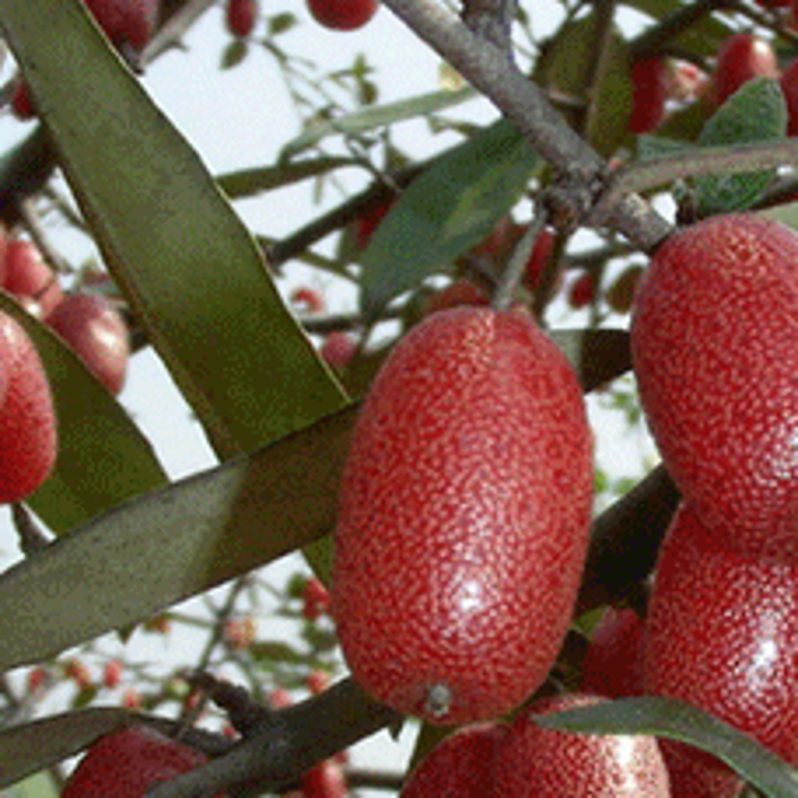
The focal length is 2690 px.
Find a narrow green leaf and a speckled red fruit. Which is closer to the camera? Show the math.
Narrow green leaf: at (155, 208), depth ≈ 14.0 cm
Speckled red fruit: at (463, 516), depth ≈ 10.6 cm
Depths: 10.6 < 14.0
Closer to the camera: speckled red fruit
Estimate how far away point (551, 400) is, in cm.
11.1
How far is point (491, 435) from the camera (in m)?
0.108
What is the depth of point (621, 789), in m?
0.128
